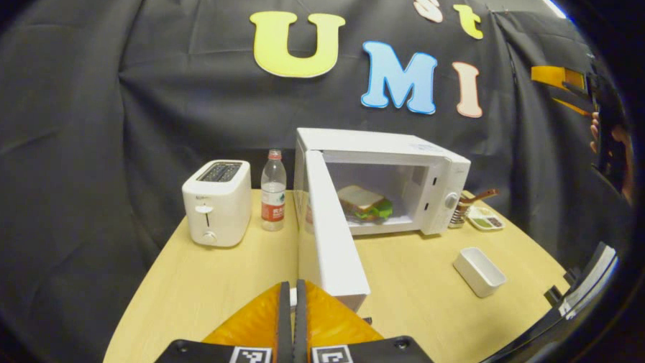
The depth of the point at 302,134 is 61.5 cm.
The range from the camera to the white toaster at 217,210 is 44.6 cm.
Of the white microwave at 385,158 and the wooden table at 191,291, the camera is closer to the wooden table.
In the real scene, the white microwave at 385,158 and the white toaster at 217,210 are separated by 39.3 cm, point to point.
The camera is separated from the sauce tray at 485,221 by 73.0 cm.
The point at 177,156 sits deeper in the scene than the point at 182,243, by 22.3 cm.
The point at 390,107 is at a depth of 85.3 cm.
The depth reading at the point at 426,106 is 87.7 cm.
